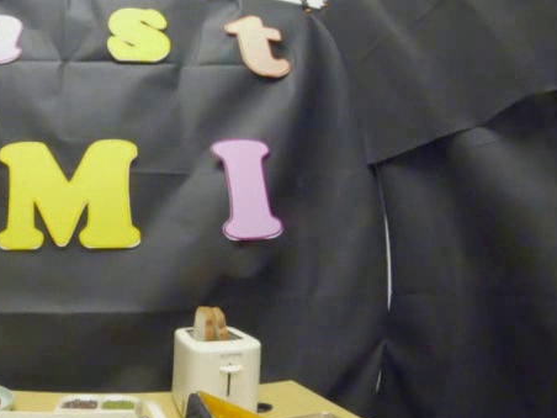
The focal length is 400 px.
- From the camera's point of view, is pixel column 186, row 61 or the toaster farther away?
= pixel column 186, row 61
